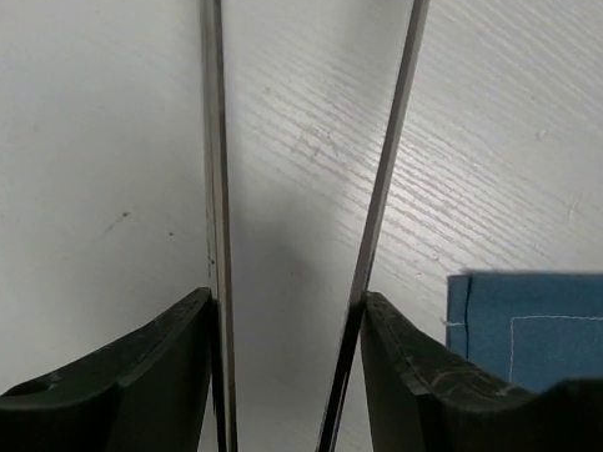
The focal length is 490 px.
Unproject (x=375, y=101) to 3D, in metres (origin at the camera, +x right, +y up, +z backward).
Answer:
(0.030, 0.050, -0.202)

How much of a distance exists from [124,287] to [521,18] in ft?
0.65

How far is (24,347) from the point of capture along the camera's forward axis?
0.21 m

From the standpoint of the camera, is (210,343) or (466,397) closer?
(466,397)

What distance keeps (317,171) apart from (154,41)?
0.08m

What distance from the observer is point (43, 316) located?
20.8 cm

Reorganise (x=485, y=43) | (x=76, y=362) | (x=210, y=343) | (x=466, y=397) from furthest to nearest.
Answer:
(x=485, y=43) → (x=210, y=343) → (x=76, y=362) → (x=466, y=397)

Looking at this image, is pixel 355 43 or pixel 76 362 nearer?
pixel 76 362

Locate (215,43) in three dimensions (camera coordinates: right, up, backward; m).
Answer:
(-0.035, 0.074, -0.201)

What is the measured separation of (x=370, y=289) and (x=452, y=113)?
0.08m

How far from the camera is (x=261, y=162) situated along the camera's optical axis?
0.20 metres

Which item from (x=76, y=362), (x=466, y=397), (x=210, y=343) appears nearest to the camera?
(x=466, y=397)

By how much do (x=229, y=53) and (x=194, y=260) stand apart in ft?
0.28

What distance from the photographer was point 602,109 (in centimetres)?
20.1

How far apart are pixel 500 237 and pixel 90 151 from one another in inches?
6.86

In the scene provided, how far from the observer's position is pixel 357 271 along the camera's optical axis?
206mm

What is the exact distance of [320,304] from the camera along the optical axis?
8.13 inches

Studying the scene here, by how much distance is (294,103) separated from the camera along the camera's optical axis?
0.662ft

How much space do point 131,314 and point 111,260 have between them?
0.080ft

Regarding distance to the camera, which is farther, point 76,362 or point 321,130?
point 321,130

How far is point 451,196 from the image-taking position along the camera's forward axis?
20.4 cm

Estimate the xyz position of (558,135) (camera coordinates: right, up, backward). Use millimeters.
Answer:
(106, 37, -202)

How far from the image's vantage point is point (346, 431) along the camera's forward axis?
211 millimetres
